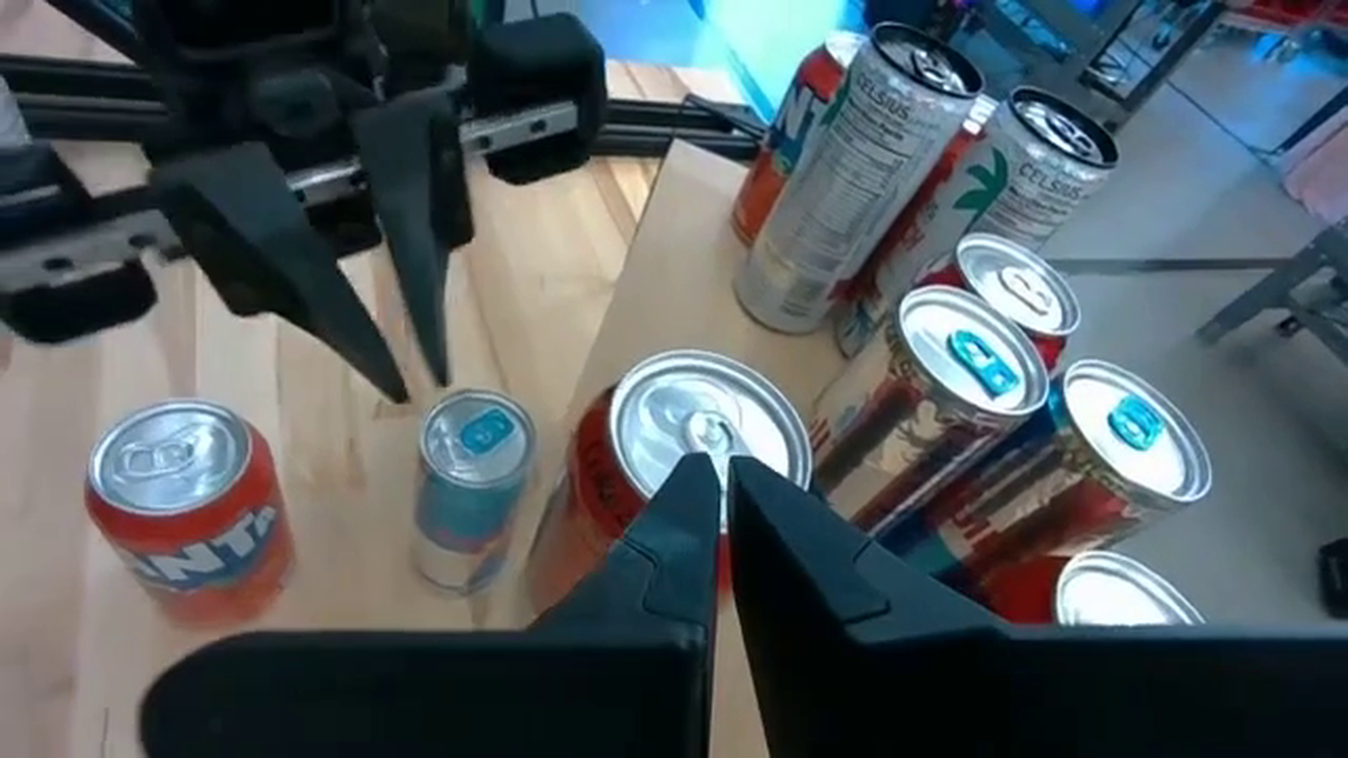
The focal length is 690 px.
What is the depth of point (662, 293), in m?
0.384
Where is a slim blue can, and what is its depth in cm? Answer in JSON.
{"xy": [472, 489], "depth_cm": 29.6}
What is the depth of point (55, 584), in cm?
33.6
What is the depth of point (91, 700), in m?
0.314
